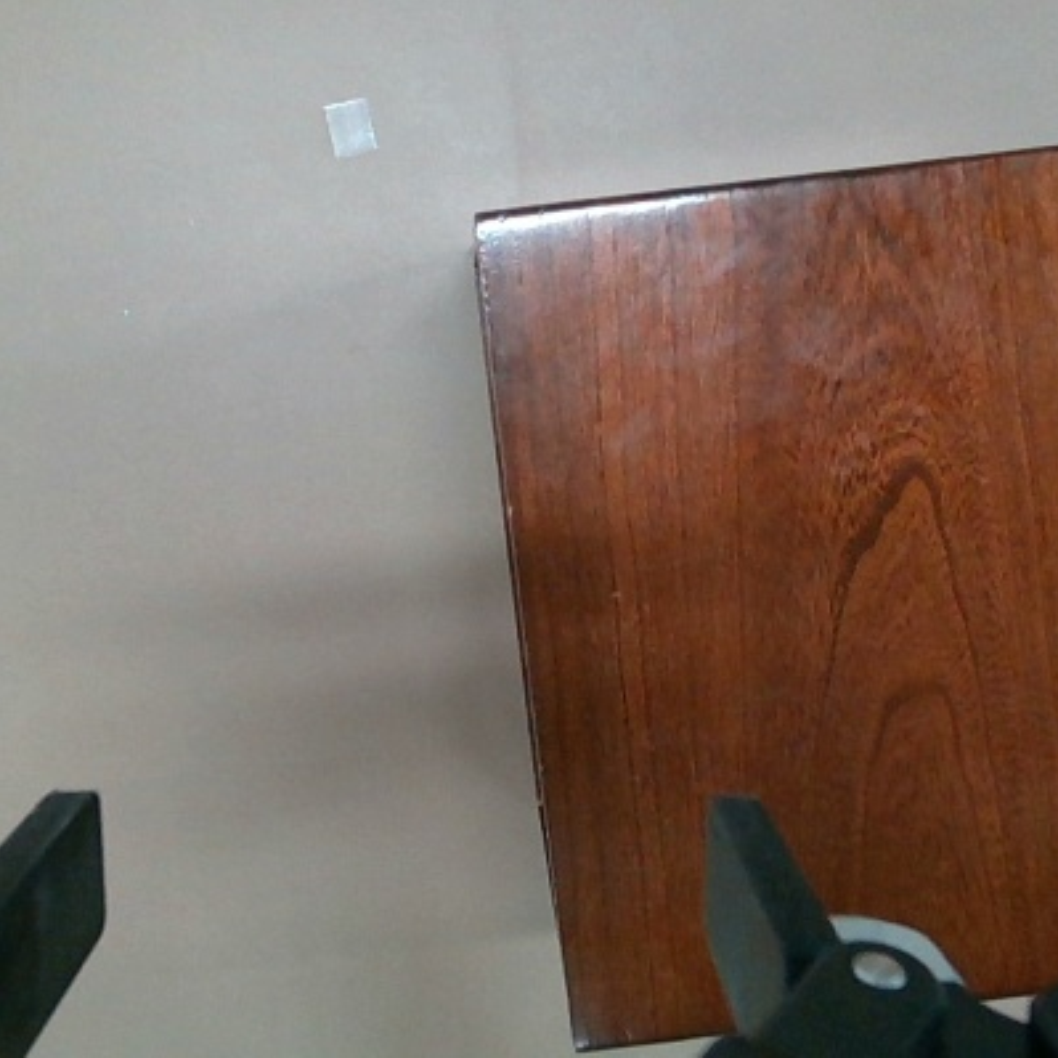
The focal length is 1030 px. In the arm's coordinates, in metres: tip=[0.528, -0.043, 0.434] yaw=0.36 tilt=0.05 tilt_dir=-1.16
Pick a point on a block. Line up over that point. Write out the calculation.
Block: at (825, 422)
Spot straight below the gripper: (453, 436)
Offset right in the image ≈ 0.146 m
Offset up in the image ≈ 0.031 m
Image right, in the arm's axes = (cos(yaw), sin(yaw)) = (cos(0.36), sin(0.36)) = (0.936, 0.352)
Image up, in the arm's axes = (-sin(yaw), cos(yaw)) = (-0.352, 0.936)
Move = offset right × image right + offset up × image up = 0.146 × (0.936, 0.352) + 0.031 × (-0.352, 0.936) = (0.126, 0.080) m
New position = tip + move = (0.528, -0.043) + (0.126, 0.080) = (0.654, 0.037) m
Distance to move = √(0.126² + 0.080²) = 0.149 m
Lined up to begin with (within 0.02 m)? 0.149 ≥ 0.02, so no
